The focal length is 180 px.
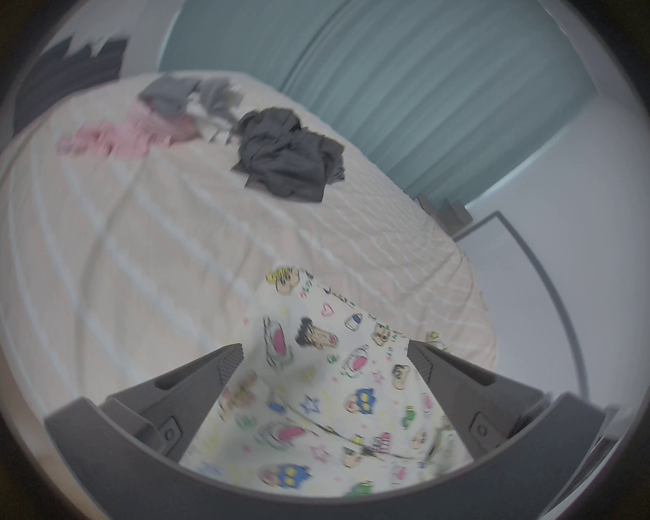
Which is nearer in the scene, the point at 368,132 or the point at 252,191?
the point at 252,191

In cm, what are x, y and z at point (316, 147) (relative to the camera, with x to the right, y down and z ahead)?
(-2.0, -26.7, 37.1)

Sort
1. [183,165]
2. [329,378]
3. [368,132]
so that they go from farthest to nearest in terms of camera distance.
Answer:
[368,132] → [183,165] → [329,378]

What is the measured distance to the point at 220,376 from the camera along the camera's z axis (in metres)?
0.070

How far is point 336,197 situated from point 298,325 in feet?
1.212

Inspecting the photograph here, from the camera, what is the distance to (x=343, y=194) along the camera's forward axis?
517 mm

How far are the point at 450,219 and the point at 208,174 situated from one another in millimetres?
1591

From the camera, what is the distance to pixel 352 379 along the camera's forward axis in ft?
0.756

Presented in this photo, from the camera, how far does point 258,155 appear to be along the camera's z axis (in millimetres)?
299

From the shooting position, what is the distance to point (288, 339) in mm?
215

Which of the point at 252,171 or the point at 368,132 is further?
the point at 368,132

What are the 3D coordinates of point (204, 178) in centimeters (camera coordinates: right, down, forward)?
(-21.6, -14.7, 26.0)

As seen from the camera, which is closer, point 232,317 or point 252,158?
point 232,317

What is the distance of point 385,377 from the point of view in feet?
0.855

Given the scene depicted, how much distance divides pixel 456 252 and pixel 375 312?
65.4 cm

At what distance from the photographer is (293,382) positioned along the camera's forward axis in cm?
18.7

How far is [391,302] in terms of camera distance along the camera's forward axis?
1.224 ft

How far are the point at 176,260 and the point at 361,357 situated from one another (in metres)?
0.302

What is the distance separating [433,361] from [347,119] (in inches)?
58.23

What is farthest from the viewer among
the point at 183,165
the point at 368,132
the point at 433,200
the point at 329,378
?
the point at 433,200

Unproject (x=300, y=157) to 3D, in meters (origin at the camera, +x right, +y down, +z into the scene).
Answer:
(-0.052, -0.222, 0.344)

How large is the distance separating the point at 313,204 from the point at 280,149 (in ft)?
0.472

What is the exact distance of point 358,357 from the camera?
257 millimetres
